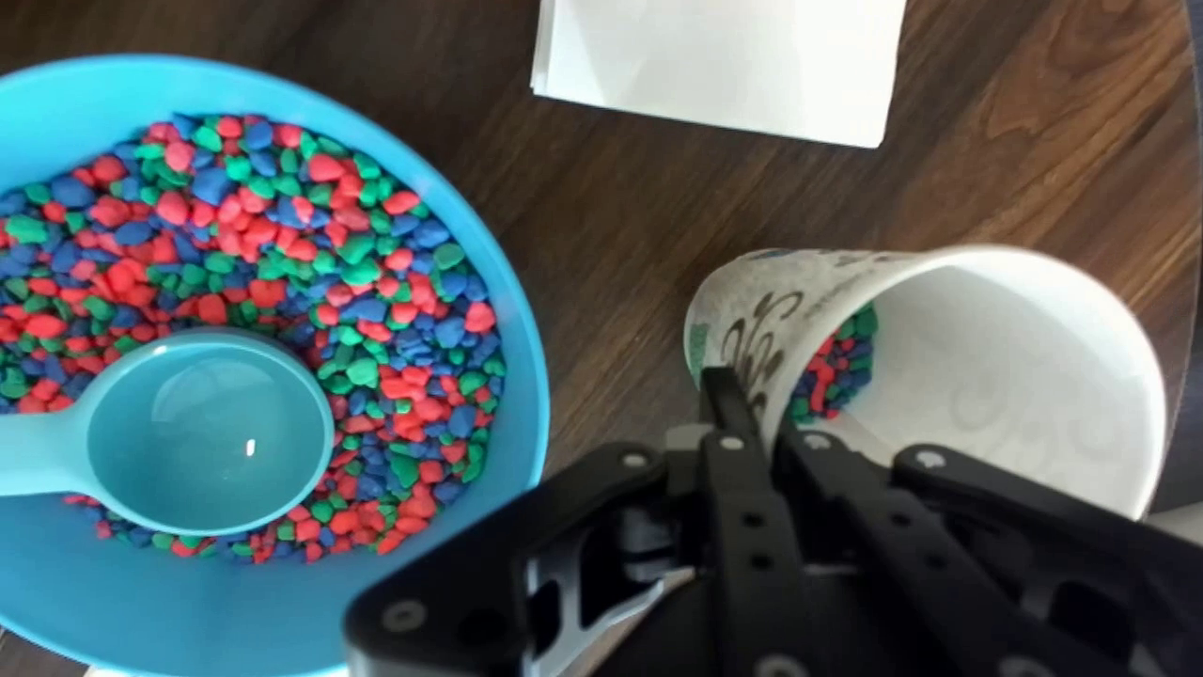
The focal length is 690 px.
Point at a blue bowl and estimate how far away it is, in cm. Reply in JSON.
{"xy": [207, 606], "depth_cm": 21.3}
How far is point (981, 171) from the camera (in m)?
0.255
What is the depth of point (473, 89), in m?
0.229
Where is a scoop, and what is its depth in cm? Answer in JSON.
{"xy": [207, 432], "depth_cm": 20.7}
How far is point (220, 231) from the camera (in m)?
0.193
